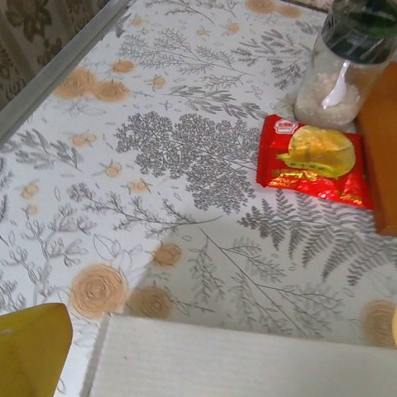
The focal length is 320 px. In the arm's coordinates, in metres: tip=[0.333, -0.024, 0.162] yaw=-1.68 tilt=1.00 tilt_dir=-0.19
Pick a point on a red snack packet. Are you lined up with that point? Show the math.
Red snack packet: pixel (313, 161)
Where the gripper would land if it went straight down: (208, 356)
Gap right in the picture ≈ 0.090 m
Gap up in the picture ≈ 0.157 m
Picture right, in the arm's axes = (cos(yaw), sin(yaw)) = (cos(-1.68), sin(-1.68)) = (-0.109, -0.994)
Picture up, in the arm's axes = (-sin(yaw), cos(yaw)) = (0.994, -0.109)
Move = gap right × picture right + gap up × picture up = 0.090 × (-0.109, -0.994) + 0.157 × (0.994, -0.109) = (0.146, -0.107) m
Target = tip + move = (0.333, -0.024) + (0.146, -0.107) = (0.479, -0.131) m
Length of the move = √(0.146² + (-0.107)²) = 0.181 m
Lined up (within 0.02 m)? 0.181 ≥ 0.02, so no
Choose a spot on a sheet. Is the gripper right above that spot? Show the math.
Sheet: pixel (239, 364)
Where the gripper would land if it went straight down: (208, 356)
Gap right in the picture ≈ 0.018 m
Gap up in the picture ≈ -0.004 m
Picture right, in the arm's axes = (cos(yaw), sin(yaw)) = (cos(-1.68), sin(-1.68)) = (-0.109, -0.994)
Picture up, in the arm's axes = (-sin(yaw), cos(yaw)) = (0.994, -0.109)
Move = gap right × picture right + gap up × picture up = 0.018 × (-0.109, -0.994) + (-0.004) × (0.994, -0.109) = (-0.006, -0.017) m
Target = tip + move = (0.333, -0.024) + (-0.006, -0.017) = (0.327, -0.041) m
Length of the move = √((-0.006)² + (-0.017)²) = 0.018 m
Lined up (within 0.02 m)? 0.018 < 0.02, so yes
